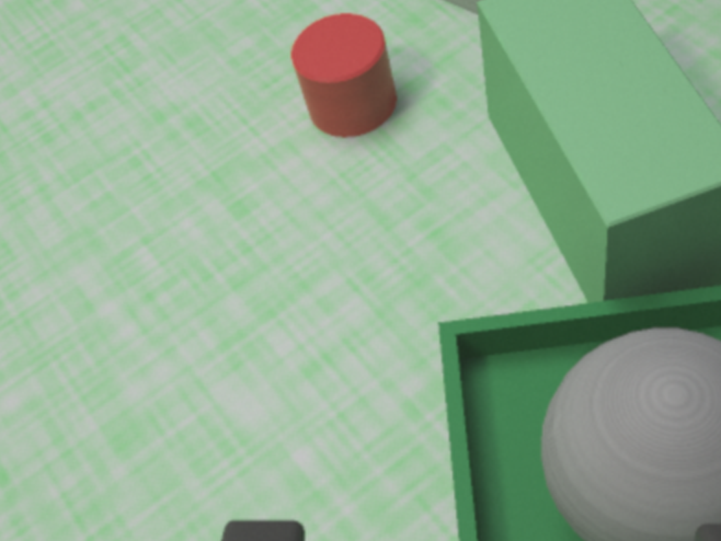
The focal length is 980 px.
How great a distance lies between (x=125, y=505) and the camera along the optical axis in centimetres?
32.5

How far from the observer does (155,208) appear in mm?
398

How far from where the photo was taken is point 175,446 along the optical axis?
335 millimetres

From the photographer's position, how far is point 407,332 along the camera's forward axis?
34.4 centimetres

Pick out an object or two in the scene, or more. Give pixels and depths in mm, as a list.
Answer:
- block (611,137): 301 mm
- cylinder (344,74): 374 mm
- ball (664,446): 233 mm

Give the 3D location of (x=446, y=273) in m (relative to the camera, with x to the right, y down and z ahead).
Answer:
(0.031, 0.001, 0.355)

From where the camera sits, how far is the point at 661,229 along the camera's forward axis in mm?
292

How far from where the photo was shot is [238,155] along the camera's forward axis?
16.00 inches

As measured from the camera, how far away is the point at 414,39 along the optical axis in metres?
0.43

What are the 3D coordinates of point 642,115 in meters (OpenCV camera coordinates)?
(0.087, -0.048, 0.303)

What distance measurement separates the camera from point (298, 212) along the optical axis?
0.38 m
